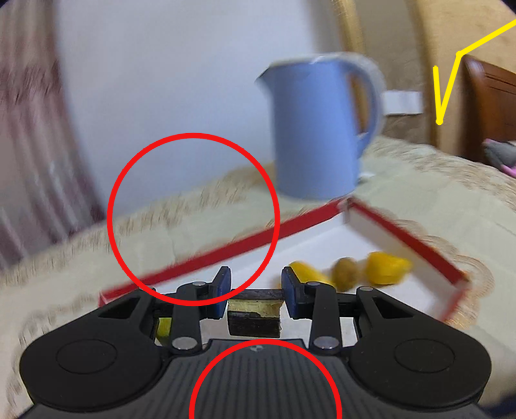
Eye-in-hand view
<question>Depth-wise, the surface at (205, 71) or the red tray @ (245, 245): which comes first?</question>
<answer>the red tray @ (245, 245)</answer>
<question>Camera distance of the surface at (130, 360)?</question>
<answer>4.9 centimetres</answer>
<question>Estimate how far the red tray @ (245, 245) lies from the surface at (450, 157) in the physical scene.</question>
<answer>57.2 centimetres</answer>
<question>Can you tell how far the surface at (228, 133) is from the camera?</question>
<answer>96.0 centimetres</answer>
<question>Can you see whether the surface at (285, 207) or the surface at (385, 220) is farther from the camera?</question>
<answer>the surface at (285, 207)</answer>
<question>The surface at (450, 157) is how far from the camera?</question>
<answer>45.5 centimetres</answer>
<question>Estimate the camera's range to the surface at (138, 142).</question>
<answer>96.3 centimetres</answer>
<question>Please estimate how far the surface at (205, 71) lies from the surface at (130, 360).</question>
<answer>99.6 centimetres</answer>
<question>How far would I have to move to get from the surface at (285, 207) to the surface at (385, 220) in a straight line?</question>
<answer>17.6 centimetres</answer>
